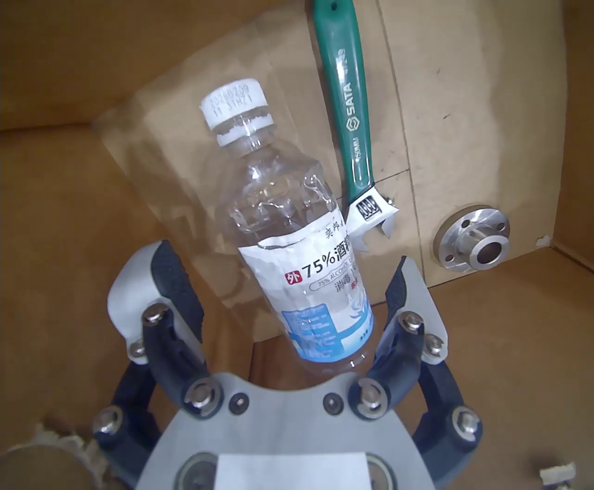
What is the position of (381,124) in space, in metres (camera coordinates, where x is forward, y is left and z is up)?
(0.132, -0.056, 0.075)

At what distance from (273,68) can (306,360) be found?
17.2 centimetres

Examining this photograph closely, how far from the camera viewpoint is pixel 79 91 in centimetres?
9.0

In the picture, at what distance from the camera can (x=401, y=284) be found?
0.326 feet

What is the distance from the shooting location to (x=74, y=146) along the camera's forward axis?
0.113 m

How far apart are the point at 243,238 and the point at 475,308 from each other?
182 millimetres

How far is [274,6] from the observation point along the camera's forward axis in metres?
0.102

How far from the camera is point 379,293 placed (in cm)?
19.9

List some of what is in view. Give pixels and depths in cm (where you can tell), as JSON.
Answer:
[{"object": "wrench", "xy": [345, 93], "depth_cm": 11.7}, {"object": "bottle", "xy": [297, 260], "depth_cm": 10.3}, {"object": "little metal ring", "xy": [473, 243]}]

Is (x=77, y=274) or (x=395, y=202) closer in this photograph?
(x=77, y=274)

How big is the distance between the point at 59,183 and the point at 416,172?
0.665 feet

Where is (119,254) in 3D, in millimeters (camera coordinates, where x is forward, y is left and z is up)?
(118, 93, -4)

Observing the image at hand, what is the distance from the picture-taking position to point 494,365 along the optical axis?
129 millimetres

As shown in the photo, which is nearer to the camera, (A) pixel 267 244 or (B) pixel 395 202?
(A) pixel 267 244

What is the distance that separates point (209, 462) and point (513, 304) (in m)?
0.212

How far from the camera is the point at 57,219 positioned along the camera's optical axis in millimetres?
93

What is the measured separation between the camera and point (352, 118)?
12.4 cm

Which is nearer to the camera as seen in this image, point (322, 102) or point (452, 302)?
point (322, 102)
